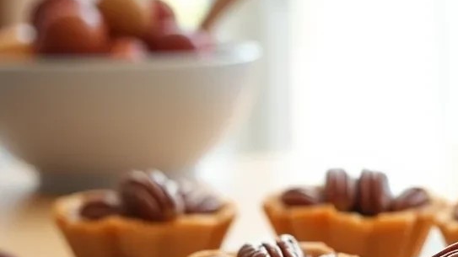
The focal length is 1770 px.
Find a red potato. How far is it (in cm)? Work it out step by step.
Pixel: (72, 30)
Endpoints: (37, 29), (107, 31)
Size in pixels = sqrt((107 - 37)**2 + (31 - 29)**2) = 70 px
True size ~ 5.5 cm
Distance from the camera = focal length * true size / size in pixels = 1770 * 5.5 / 70 = 139.1 cm
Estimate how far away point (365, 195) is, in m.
1.107
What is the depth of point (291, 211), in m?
1.106
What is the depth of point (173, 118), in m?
1.382
